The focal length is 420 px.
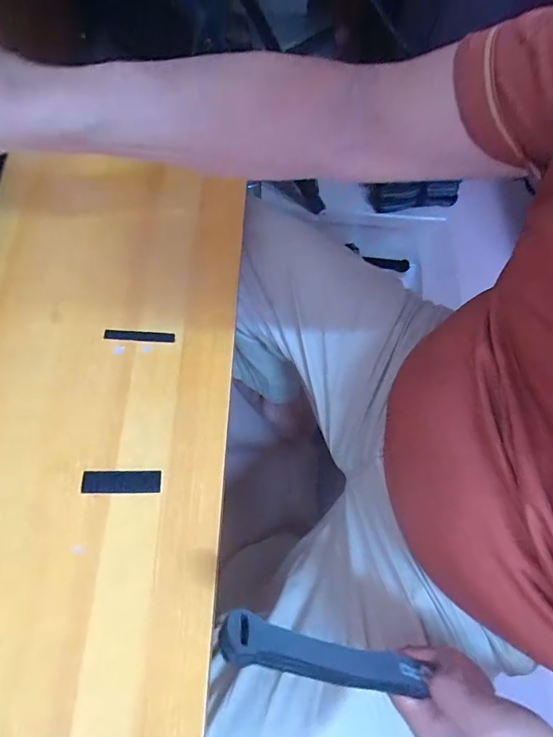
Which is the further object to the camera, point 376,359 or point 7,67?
point 376,359

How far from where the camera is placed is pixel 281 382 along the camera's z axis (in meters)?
0.74

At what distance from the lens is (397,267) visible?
41.86 inches

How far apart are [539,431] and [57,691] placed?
0.39 m

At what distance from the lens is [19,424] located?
1.273ft

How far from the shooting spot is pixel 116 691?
0.32 meters

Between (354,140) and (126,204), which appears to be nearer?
(354,140)

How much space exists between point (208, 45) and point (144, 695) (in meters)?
1.26

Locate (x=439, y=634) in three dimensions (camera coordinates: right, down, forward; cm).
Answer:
(14.9, 24.3, 38.5)

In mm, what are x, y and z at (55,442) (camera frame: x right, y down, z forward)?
(-202, 68, 384)

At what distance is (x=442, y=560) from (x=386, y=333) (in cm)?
26.0

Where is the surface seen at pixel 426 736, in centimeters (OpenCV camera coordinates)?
(10.0, 24.4, 28.0)

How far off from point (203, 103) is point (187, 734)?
17.25 inches

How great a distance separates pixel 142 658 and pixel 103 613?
0.05 m

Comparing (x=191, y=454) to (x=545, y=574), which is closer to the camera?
(x=545, y=574)

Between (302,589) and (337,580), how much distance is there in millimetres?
40

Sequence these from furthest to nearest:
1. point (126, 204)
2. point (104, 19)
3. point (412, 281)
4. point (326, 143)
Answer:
point (412, 281), point (104, 19), point (126, 204), point (326, 143)

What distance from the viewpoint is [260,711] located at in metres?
0.36

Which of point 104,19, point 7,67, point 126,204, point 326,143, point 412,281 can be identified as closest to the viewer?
point 7,67

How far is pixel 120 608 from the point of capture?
0.34 metres

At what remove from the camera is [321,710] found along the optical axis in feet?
1.16

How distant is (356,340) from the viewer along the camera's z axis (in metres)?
0.51

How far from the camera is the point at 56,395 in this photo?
40.3 centimetres
